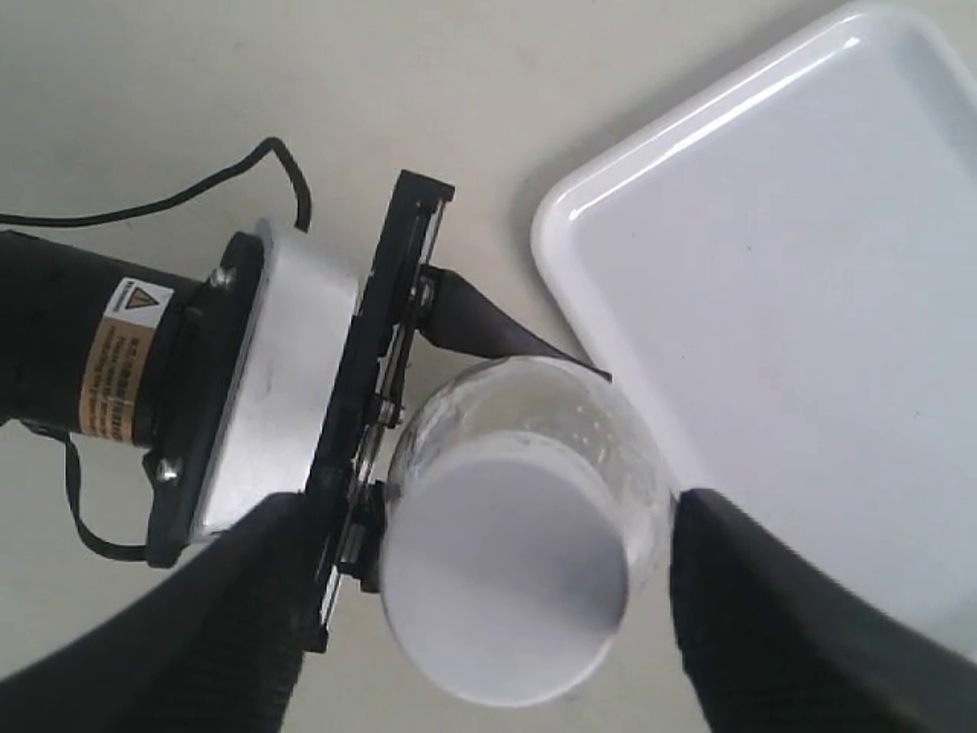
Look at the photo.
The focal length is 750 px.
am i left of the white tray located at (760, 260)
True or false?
True
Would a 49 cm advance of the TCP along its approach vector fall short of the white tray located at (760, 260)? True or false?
False
